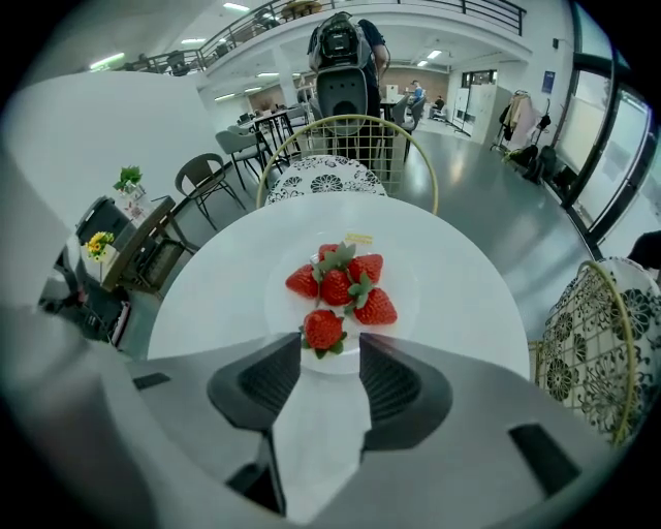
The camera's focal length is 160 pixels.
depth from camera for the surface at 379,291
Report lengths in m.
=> The surface at 379,291 sits about 0.123 m away.
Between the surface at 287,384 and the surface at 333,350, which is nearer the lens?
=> The surface at 287,384.
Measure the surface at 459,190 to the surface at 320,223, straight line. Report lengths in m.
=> My estimate is 2.103 m.
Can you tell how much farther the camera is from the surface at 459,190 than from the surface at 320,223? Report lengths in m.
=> 1.208 m, approximately.
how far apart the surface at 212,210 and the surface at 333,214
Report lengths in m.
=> Approximately 2.286 m.
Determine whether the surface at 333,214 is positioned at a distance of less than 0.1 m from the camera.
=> no
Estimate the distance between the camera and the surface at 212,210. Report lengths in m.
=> Roughly 1.762 m from the viewpoint.
